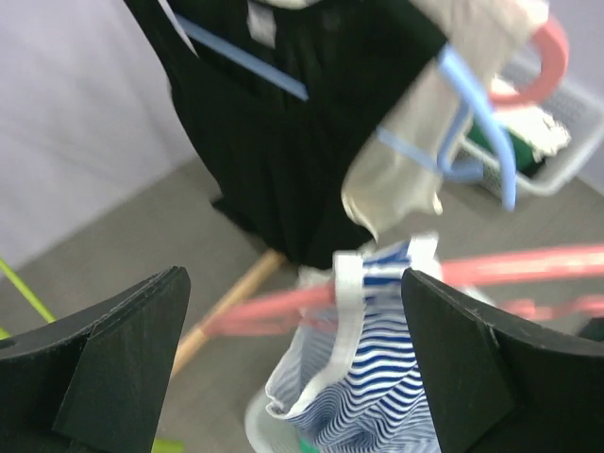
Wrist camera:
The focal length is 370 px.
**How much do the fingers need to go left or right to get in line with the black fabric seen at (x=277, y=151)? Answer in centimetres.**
Left 1.8 cm.

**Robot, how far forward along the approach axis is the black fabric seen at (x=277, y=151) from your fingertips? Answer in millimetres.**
197 mm.

